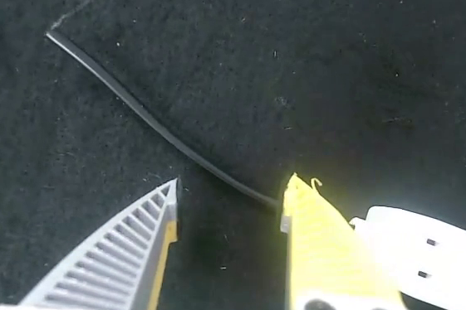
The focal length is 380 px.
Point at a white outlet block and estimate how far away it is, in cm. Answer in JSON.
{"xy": [429, 264], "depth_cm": 13.1}
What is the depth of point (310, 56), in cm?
15.4
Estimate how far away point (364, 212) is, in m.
0.151
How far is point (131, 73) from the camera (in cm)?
14.5
